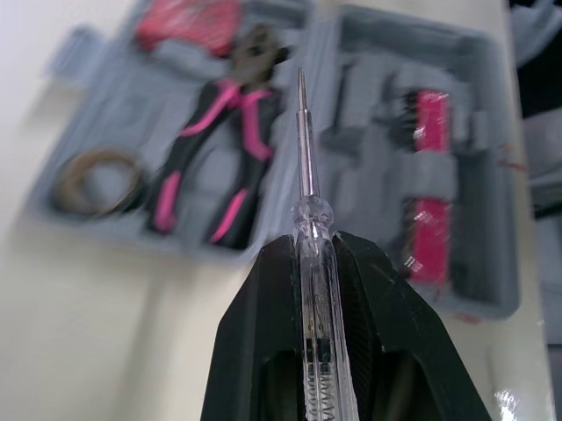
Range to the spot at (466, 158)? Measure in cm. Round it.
Estimated at 20 cm.
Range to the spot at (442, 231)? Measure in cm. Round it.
Estimated at 17 cm.
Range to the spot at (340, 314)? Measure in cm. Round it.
Estimated at 8 cm.
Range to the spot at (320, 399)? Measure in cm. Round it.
Estimated at 7 cm.
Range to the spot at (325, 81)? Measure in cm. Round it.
Estimated at 21 cm.
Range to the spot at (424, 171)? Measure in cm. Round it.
Estimated at 18 cm.
